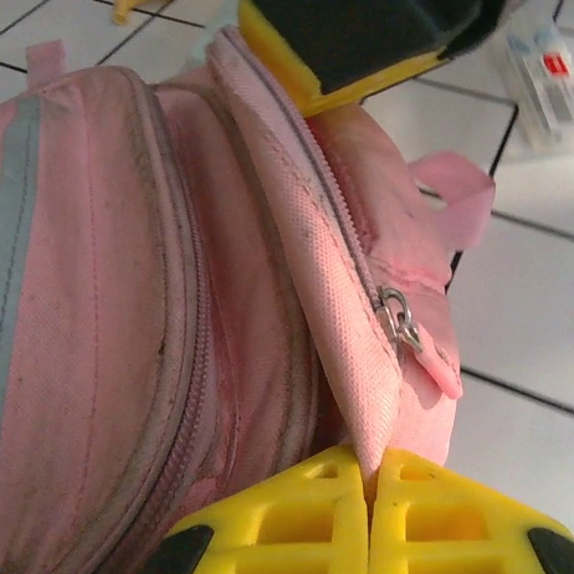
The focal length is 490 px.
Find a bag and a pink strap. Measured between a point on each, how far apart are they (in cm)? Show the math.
Bag: pixel (165, 268), depth ~ 12.6 cm
Pink strap: pixel (44, 57), depth ~ 36.8 cm
Offset in the image plane ~ 25.6 cm
Depth offset = 36.8 - 12.6 = 24.2 cm
Straight-line distance = sqrt(offset in the image plane**2 + depth offset**2) = sqrt(25.6**2 + 24.2**2) = 35.2 cm
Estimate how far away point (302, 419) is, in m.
0.105
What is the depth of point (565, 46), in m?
0.339
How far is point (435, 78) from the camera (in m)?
0.348
